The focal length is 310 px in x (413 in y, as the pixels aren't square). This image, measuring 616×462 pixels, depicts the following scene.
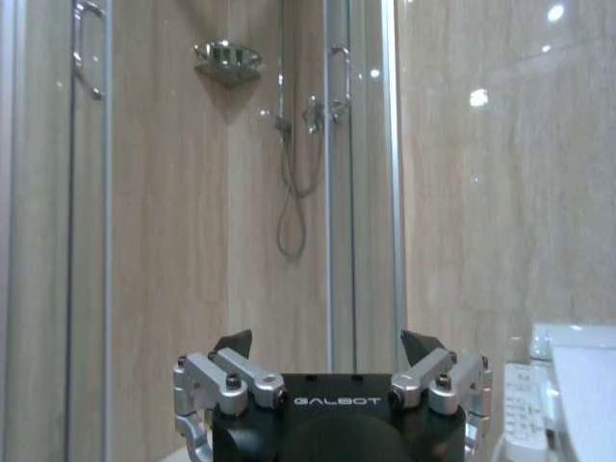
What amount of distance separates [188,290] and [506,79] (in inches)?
53.55

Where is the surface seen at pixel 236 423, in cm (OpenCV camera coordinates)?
(-3.0, 5.6, 12.5)

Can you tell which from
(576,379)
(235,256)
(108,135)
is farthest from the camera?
(235,256)

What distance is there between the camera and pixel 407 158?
3.769 feet

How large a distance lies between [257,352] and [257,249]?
0.36m

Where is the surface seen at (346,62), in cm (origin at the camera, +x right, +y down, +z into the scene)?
(9.8, -35.5, 84.9)

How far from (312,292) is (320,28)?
0.83 meters

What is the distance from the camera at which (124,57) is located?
46.81 inches

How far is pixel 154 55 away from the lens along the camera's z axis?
50.97 inches

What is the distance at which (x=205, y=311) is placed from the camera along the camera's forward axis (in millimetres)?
1476

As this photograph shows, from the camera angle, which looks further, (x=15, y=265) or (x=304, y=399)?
(x=15, y=265)

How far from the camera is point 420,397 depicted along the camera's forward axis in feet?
0.46

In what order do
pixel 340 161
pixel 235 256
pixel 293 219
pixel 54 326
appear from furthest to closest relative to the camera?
pixel 235 256 → pixel 293 219 → pixel 54 326 → pixel 340 161

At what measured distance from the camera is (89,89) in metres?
0.69

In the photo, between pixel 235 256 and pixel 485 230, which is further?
pixel 235 256

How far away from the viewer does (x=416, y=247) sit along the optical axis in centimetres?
112.1

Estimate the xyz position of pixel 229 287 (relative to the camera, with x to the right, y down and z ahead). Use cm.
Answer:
(-40.5, 19.1, 158.1)

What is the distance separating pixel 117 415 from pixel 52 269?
450 millimetres

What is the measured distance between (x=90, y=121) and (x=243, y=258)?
2.922ft

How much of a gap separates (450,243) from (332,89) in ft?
1.88

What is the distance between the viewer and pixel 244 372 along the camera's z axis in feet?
0.47

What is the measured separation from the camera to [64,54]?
972 millimetres

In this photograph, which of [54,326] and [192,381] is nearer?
[192,381]
